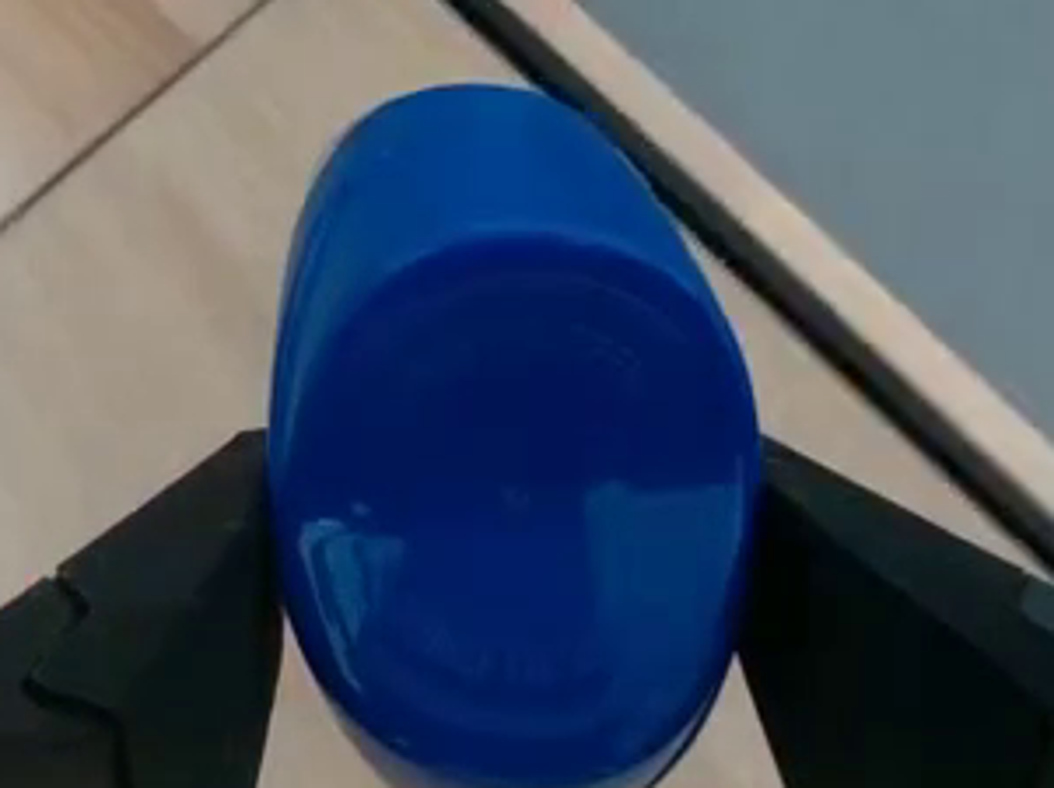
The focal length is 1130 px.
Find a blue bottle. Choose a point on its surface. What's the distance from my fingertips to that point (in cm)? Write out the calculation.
Where the fingertips would meet: at (515, 475), depth ≈ 10.9 cm
Blue bottle: at (512, 425), depth ≈ 8.7 cm
Forward = object depth − fingertip depth = 8.7 − 10.9 = -2.2 cm
Right of the fingertips ≈ -0.2 cm
Down from the fingertips ≈ -0.8 cm
Straight-line distance = √(forward² + right² + down²) = √((-2.2)² + (-0.2)² + (-0.8)²) = 2.3 cm
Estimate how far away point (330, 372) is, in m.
0.086
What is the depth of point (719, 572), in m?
0.089
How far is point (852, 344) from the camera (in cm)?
26.1
